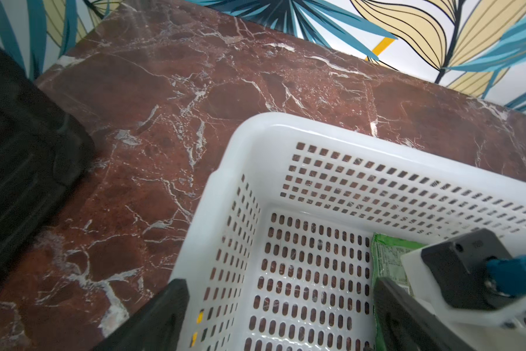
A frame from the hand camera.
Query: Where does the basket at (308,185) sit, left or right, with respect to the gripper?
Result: right
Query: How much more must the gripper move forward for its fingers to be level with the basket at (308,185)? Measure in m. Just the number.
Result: 0.110
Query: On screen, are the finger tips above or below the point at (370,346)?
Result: above
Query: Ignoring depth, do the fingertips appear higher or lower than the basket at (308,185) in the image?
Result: lower
